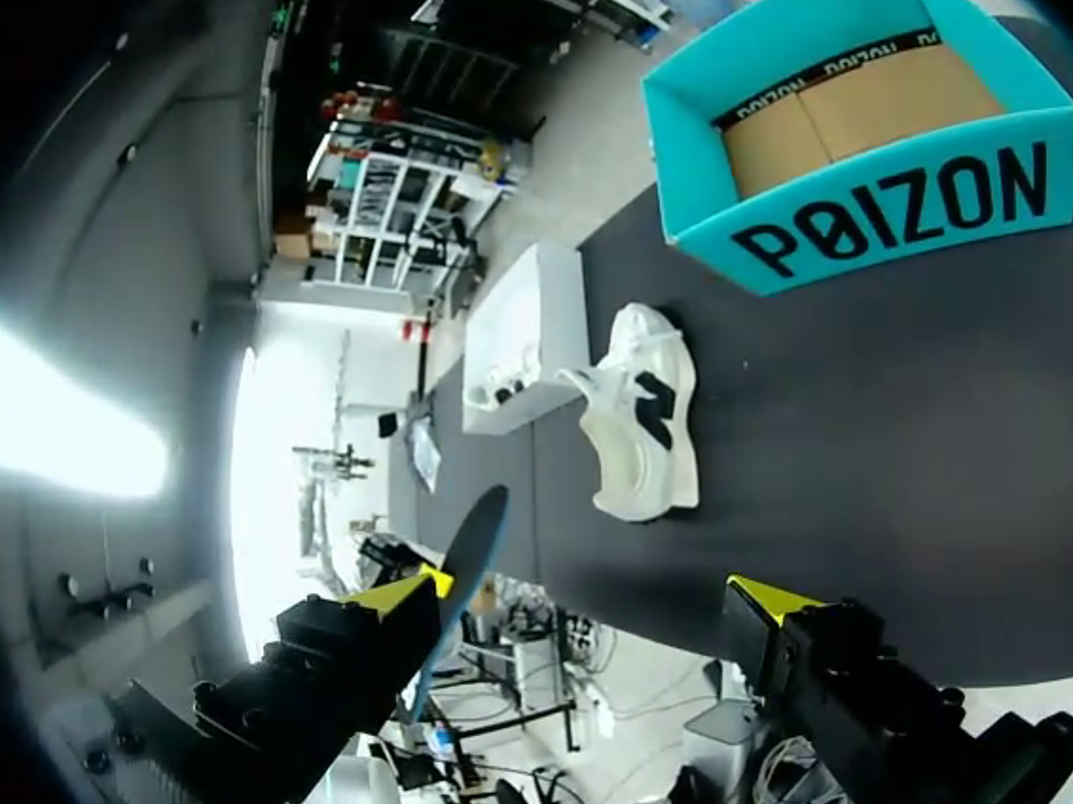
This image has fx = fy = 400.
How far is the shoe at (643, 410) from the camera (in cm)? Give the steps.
Physical size ≈ 14.2 cm
Endpoints: (580, 427), (690, 398)
Apparent size = √((690 - 580)² + (427 - 398)²) = 114 px
Depth = focal length × physical size / apparent size = 400 × 14.2 / 114 = 49.8 cm
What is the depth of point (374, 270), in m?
4.269
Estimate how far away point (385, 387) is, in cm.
443.6
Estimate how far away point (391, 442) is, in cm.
258.4
